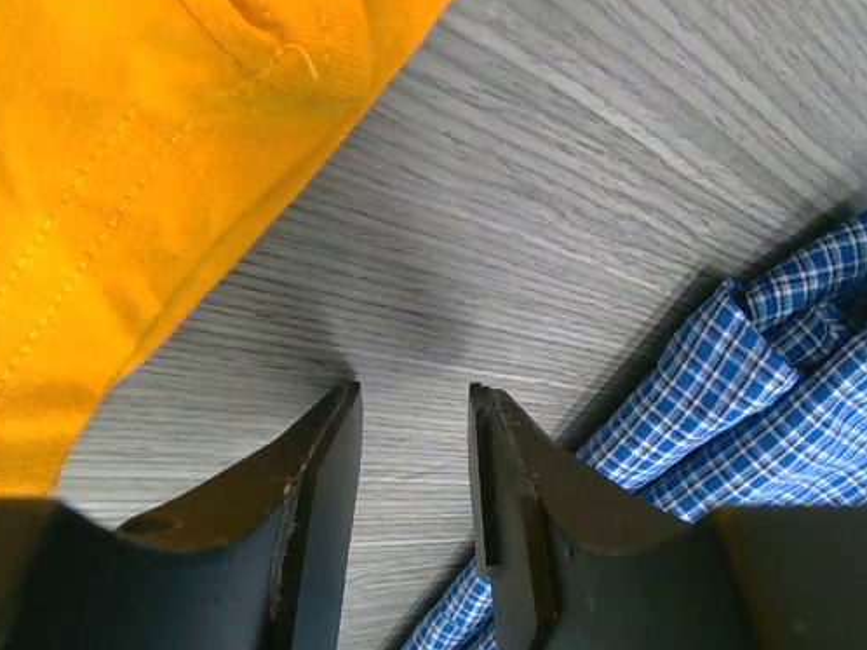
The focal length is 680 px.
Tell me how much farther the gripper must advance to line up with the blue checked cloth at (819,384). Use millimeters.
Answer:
16 millimeters.
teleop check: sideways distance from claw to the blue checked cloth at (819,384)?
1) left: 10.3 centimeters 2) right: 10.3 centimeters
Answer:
2
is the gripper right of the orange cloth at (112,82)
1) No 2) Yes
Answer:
2
